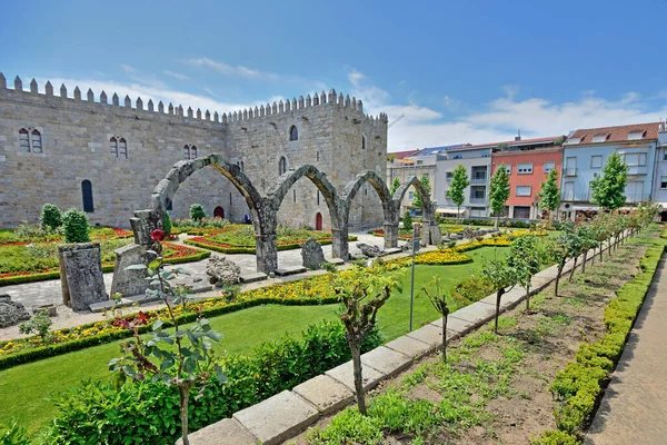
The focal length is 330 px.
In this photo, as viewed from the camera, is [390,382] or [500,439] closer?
[500,439]

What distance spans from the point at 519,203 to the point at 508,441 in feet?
126

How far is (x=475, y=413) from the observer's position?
4.09 meters

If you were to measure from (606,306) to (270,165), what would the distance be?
81.7 feet

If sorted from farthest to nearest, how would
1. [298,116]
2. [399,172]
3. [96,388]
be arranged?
[399,172], [298,116], [96,388]

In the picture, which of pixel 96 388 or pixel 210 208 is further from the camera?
pixel 210 208

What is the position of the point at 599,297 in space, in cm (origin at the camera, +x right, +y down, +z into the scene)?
(715, 201, 888)

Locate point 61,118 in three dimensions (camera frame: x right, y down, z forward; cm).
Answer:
(-1857, -710, 2259)

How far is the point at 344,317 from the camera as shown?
11.5ft

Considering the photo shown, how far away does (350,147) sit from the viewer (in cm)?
2666

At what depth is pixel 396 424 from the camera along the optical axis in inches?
147

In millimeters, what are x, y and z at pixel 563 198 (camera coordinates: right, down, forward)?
(23779, -2476, 34250)

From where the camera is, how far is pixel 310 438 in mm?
3562

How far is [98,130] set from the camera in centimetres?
2405

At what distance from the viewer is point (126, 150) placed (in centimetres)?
2542

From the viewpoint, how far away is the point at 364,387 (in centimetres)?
454

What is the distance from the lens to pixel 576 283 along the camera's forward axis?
10281 millimetres

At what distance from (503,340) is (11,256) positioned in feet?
59.1

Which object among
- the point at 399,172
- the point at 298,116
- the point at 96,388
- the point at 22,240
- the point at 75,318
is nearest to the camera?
the point at 96,388

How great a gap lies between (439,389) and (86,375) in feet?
18.5

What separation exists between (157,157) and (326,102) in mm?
14414

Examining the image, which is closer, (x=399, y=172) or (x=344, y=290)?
(x=344, y=290)

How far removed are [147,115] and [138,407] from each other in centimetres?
2801
